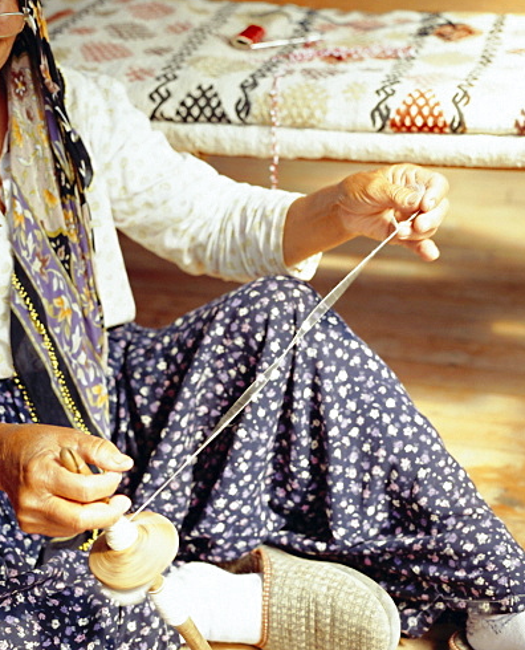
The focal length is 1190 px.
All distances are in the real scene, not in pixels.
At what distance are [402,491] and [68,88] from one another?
0.72 metres

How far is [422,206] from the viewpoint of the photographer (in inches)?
60.0

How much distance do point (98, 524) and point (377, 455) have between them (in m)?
0.54

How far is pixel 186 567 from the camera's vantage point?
1.64 metres

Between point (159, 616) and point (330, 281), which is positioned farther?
point (330, 281)

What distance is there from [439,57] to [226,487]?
1.10 m

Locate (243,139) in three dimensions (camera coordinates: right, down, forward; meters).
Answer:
(-0.04, -0.34, 2.17)

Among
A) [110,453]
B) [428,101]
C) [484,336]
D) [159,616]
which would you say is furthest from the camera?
[484,336]

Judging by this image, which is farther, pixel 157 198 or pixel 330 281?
pixel 330 281

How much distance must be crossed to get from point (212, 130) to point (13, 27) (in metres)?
0.78

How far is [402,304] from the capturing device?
2765mm

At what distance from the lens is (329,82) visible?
2198 mm

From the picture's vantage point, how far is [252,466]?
1.60 meters

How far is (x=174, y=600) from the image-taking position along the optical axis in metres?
1.32

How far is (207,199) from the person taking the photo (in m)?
1.72

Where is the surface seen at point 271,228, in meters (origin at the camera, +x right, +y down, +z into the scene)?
(0.01, -0.13, 1.66)

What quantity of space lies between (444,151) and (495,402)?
53 centimetres

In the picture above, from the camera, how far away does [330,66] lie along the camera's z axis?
7.50 ft

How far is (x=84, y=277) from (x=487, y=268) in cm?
154

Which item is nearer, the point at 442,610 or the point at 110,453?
the point at 110,453

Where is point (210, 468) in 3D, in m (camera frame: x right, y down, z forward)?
(-0.07, 0.20, 1.64)

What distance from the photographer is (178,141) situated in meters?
2.20

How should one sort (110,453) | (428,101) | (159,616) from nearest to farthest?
(110,453)
(159,616)
(428,101)
